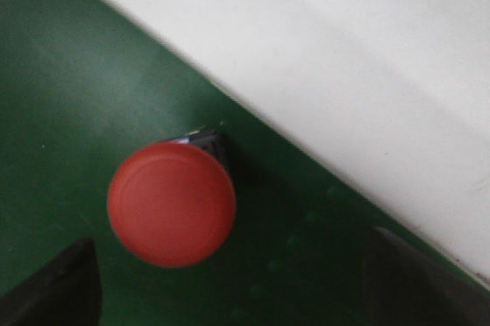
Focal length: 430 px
Question: Forward gap along the approach axis between gripper tips and the red button (metres)?
Answer: 0.008 meters

Question: how much to move the arm left or right and up or down so it lines up with the red button
I need it in metres.
Answer: left: 0.019 meters; up: 0.018 meters

